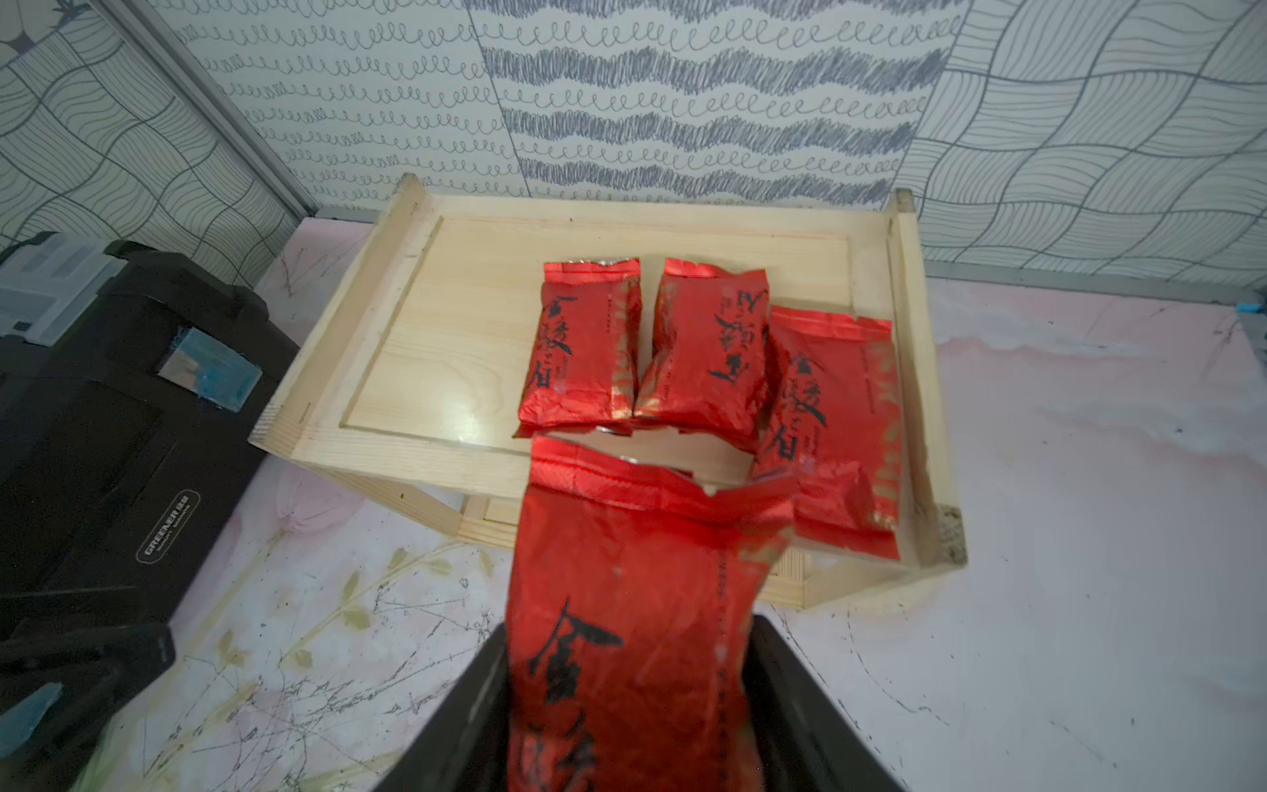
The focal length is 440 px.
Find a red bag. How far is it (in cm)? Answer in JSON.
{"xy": [583, 367], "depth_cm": 20.3}
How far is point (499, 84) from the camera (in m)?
0.460
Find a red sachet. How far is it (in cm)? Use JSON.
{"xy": [644, 562], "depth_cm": 7.9}
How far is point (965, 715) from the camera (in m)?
0.315
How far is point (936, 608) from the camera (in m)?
0.346
